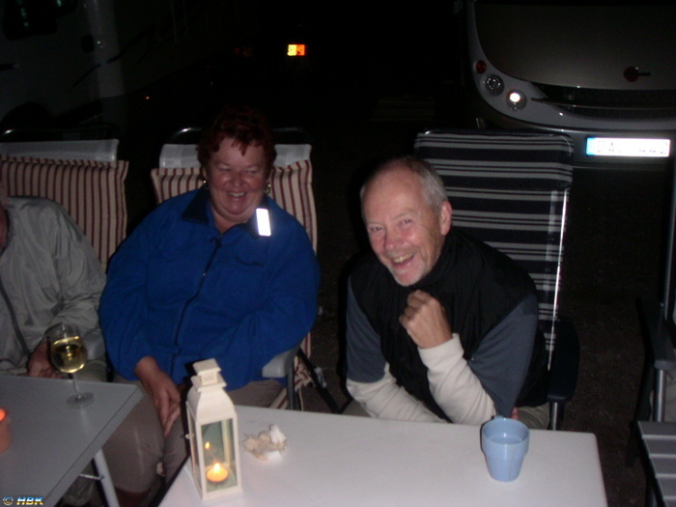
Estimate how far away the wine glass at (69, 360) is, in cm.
173.0
